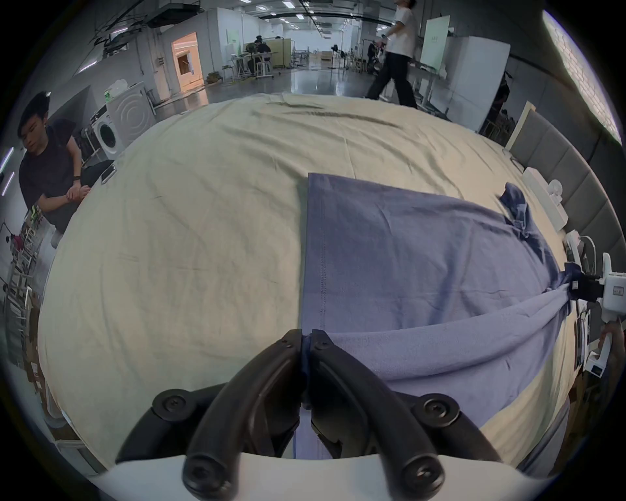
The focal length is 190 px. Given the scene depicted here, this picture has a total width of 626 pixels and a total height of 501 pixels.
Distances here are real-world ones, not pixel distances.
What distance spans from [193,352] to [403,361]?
183 mm

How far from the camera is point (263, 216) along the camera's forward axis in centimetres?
21.2

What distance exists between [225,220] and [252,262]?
0.073 meters

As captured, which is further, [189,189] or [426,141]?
[426,141]

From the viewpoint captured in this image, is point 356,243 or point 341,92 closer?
point 356,243

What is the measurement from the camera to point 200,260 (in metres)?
0.182

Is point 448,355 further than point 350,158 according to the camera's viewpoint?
No

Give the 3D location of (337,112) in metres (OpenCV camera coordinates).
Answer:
(0.067, -0.382, 0.413)

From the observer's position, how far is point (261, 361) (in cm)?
7.1

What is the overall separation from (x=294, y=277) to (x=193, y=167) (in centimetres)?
28.8

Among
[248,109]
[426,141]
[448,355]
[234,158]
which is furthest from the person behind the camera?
[248,109]

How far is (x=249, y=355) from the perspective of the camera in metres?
0.138

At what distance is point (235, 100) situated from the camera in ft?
1.758

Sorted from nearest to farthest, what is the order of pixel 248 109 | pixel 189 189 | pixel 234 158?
pixel 189 189 → pixel 234 158 → pixel 248 109

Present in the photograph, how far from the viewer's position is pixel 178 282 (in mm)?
167

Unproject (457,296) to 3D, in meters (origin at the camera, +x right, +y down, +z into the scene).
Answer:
(0.163, 0.051, 0.164)

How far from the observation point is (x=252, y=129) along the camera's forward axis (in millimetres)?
346

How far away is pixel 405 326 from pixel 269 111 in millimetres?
580

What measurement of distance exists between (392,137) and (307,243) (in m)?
0.344

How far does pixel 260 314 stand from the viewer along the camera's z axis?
0.156 metres

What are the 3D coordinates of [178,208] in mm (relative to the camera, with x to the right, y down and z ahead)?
(-198, -63, 222)

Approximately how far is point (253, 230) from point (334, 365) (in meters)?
0.170

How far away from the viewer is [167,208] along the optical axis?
0.731 ft
